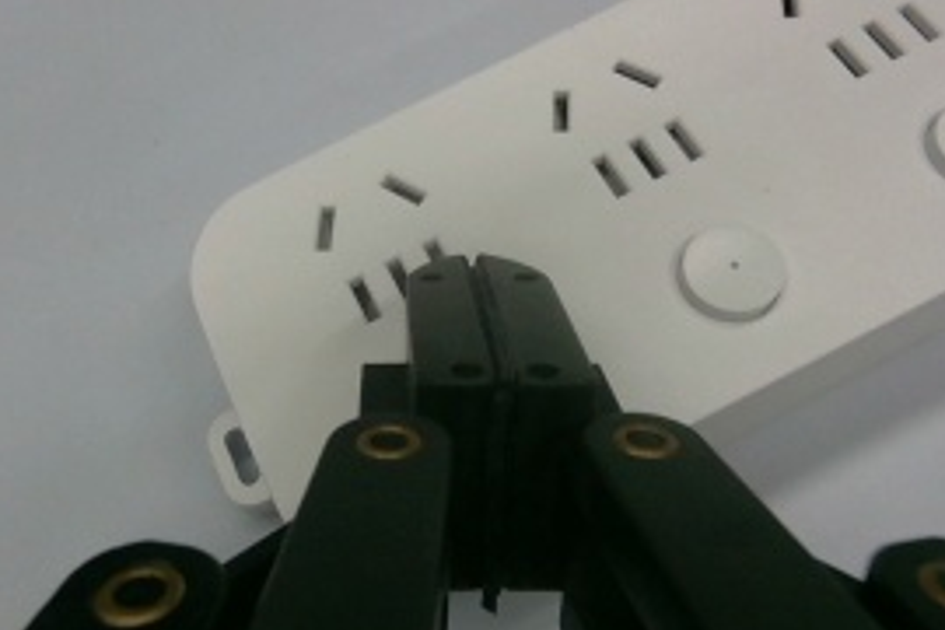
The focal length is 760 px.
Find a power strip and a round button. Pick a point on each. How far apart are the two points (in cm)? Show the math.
Power strip: at (792, 155), depth ≈ 11.4 cm
Round button: at (733, 267), depth ≈ 10.8 cm
Offset in the image plane ≈ 2.1 cm
Depth offset = 11.4 - 10.8 = 0.6 cm
Total distance = √(offset in the image plane² + depth offset²) = √(2.1² + 0.6²) = 2.2 cm
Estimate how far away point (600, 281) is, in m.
0.11
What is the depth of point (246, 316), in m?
0.12
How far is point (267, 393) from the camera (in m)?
0.11
